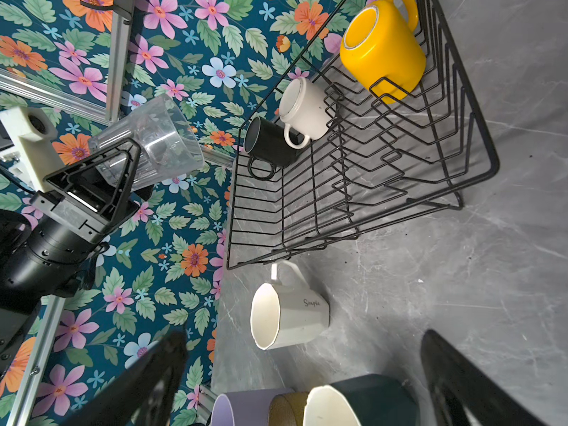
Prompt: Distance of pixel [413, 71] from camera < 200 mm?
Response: No

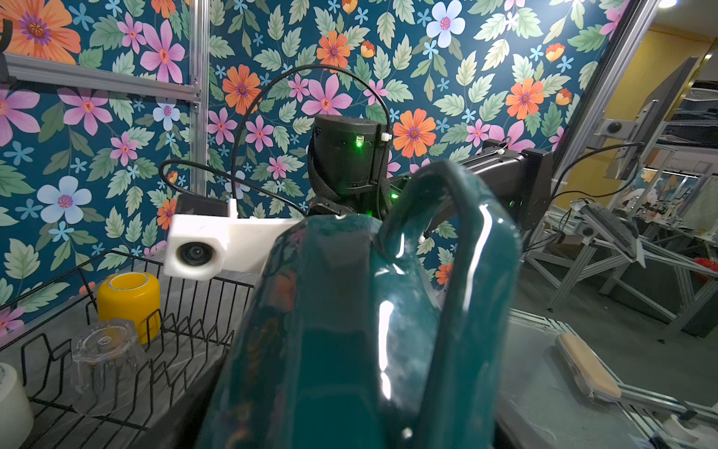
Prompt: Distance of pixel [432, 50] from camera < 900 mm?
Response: Yes

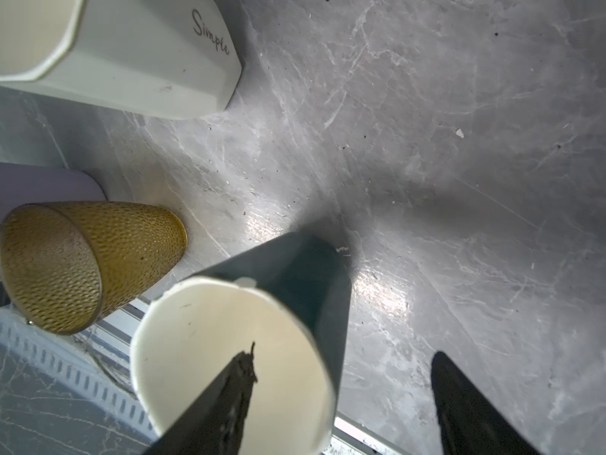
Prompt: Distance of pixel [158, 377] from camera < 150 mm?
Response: Yes

